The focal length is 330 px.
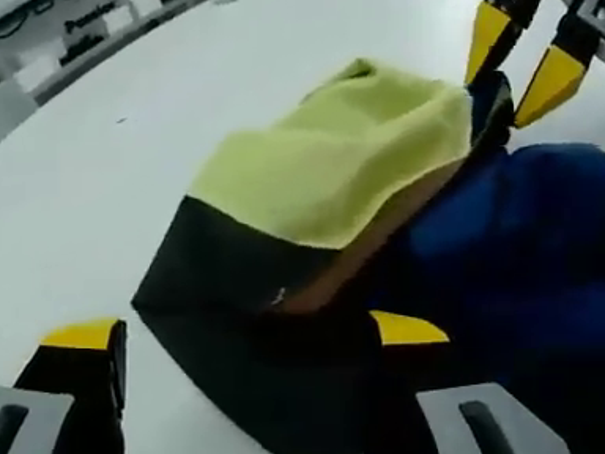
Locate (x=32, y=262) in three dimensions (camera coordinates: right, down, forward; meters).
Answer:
(-0.281, 0.051, 0.270)

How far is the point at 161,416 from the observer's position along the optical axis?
0.18 m

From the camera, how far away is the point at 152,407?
18.3cm

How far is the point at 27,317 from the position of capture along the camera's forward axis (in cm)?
20.5

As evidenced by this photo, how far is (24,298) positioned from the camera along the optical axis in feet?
0.73

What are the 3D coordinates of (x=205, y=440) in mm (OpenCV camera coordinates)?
(-52, 136, 172)

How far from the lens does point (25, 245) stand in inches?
11.48

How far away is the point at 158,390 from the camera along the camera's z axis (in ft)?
0.65

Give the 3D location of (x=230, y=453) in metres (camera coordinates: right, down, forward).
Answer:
(-0.035, 0.141, 0.168)

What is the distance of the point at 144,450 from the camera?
15.2cm

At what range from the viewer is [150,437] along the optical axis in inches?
6.35

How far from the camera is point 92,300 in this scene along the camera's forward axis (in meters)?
0.26
